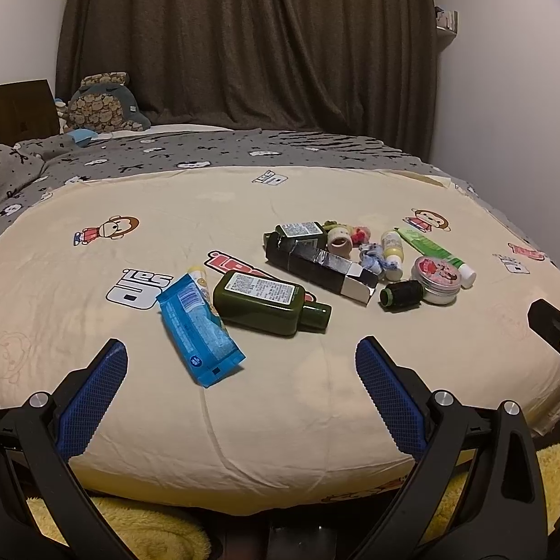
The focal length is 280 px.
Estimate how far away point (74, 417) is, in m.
0.061
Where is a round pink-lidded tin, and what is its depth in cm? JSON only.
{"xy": [439, 277], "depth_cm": 26.7}
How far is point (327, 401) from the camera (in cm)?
19.3
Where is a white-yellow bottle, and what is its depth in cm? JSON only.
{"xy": [393, 254], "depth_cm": 32.0}
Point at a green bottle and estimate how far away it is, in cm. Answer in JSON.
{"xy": [254, 302], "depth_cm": 24.1}
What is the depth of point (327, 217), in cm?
45.2
